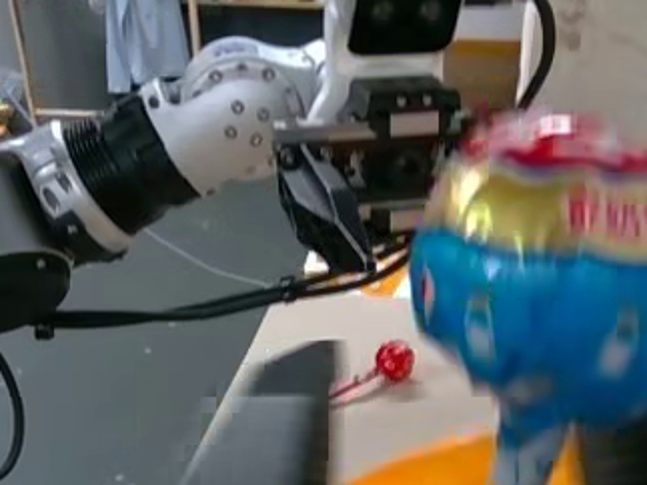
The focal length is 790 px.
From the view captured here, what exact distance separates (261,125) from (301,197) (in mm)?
85

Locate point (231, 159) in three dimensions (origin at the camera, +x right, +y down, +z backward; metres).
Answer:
(-0.041, -0.037, -0.369)

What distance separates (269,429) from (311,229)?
222 millimetres

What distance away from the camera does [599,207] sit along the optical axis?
0.074 m

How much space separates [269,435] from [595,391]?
31mm

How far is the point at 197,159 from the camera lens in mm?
368

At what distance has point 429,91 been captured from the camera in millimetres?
293

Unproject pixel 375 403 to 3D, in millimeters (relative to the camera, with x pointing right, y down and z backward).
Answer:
(36, 112, -542)

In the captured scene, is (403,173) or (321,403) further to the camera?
(403,173)

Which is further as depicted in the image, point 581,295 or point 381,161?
point 381,161

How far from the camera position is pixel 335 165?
287mm

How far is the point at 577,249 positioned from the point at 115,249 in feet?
1.106

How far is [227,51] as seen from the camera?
37.4 cm

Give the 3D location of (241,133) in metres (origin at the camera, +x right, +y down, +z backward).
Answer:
(-0.036, -0.048, -0.365)

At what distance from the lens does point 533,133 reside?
8.3 cm

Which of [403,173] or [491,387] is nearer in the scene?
[491,387]

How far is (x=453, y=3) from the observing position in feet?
0.934

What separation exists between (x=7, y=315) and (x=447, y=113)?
0.739 feet

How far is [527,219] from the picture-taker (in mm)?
74

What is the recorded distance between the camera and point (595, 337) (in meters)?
0.068
